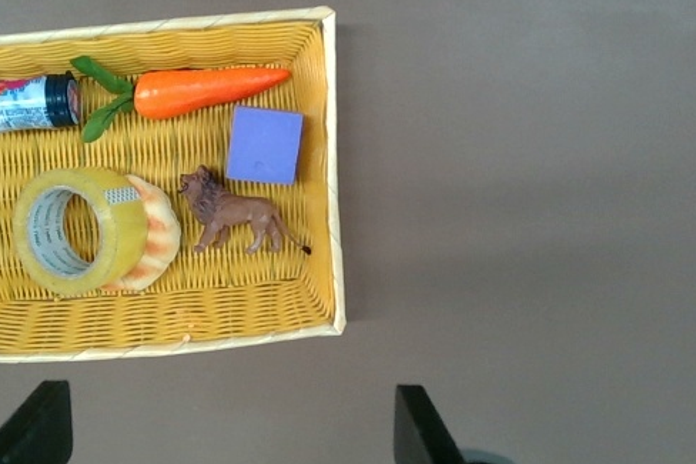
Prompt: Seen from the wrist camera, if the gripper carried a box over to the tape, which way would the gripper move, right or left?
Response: Left.

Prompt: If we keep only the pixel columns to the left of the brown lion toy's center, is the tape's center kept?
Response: Yes.

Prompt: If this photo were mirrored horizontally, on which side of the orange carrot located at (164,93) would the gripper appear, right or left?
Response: Left.

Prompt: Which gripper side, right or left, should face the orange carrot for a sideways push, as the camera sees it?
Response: Left.

